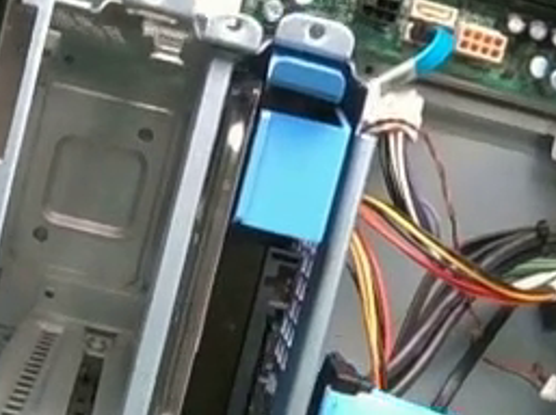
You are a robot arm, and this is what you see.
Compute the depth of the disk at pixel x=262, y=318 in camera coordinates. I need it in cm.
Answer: 20.5 cm
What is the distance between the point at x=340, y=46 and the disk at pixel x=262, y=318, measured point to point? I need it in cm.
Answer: 6.6 cm
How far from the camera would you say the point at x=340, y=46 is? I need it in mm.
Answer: 192 mm
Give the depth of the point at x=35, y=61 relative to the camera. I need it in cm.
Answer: 17.7 cm
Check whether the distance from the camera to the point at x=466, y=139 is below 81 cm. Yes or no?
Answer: yes
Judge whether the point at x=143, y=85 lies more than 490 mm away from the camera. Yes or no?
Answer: no
